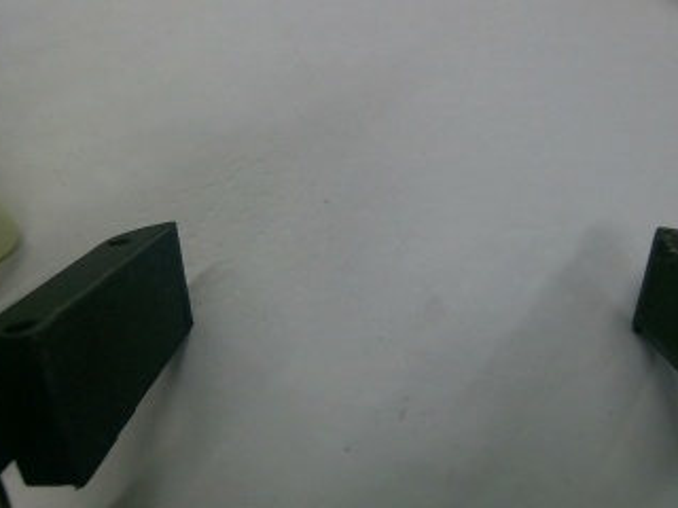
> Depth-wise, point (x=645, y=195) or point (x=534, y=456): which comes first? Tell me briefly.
Should be point (x=534, y=456).
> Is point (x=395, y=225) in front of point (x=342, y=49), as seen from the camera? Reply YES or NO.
YES.
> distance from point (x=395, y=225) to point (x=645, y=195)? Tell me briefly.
approx 6.2 cm
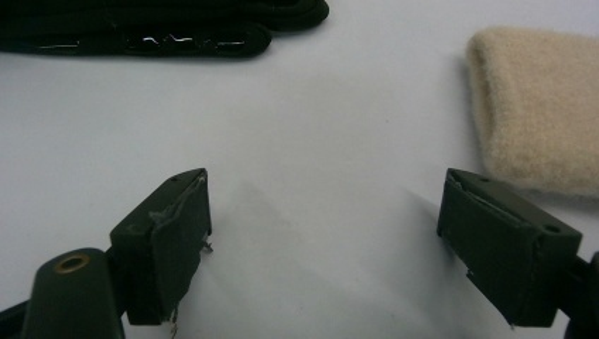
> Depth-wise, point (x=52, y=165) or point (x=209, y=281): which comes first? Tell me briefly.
Should be point (x=209, y=281).
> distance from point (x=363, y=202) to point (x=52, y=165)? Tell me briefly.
approx 11.8 cm
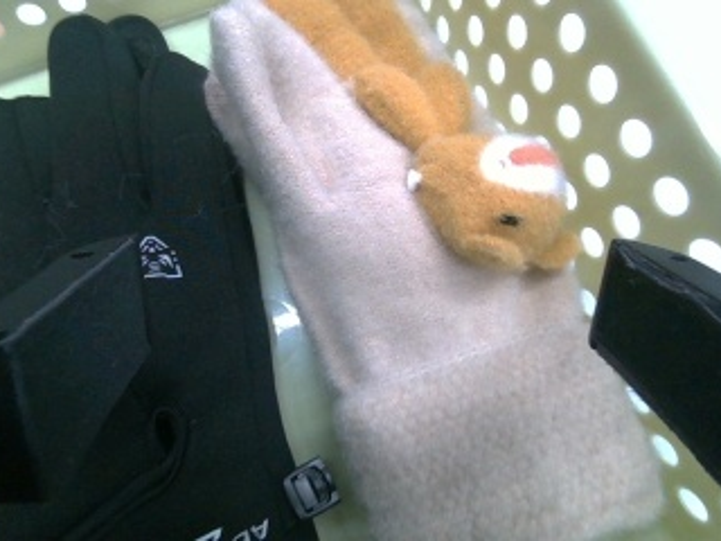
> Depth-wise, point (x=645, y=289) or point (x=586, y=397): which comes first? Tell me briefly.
Should be point (x=645, y=289).
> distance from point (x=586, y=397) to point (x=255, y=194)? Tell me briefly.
approx 11.8 cm
